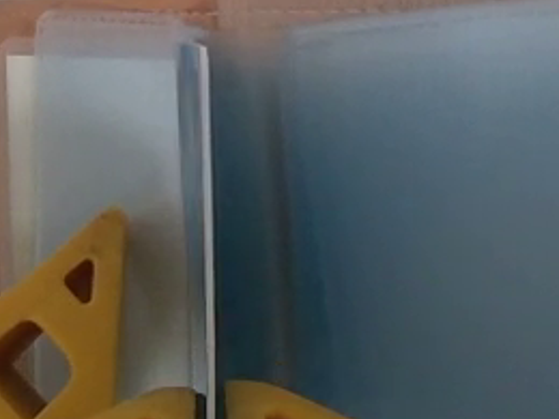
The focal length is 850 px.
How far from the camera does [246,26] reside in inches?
4.65

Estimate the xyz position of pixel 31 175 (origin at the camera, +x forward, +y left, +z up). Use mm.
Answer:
(159, 48, 7)

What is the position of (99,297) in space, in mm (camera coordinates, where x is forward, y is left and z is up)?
(121, 26, -12)

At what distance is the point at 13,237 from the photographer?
167 millimetres

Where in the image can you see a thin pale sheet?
(192,235)

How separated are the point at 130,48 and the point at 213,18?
0.049ft

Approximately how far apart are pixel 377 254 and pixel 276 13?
0.04m

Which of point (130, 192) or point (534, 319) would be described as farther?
point (130, 192)

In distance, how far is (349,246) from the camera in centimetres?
10.7

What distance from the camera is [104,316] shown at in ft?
0.39

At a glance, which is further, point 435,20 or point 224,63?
point 224,63

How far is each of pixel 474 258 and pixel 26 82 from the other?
0.318 ft

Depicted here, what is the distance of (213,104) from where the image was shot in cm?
11.8

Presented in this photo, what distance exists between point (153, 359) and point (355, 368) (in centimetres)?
3.2

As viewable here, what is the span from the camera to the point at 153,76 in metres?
0.12

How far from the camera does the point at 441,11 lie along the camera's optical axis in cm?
9.7

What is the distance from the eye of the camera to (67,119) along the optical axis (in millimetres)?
138
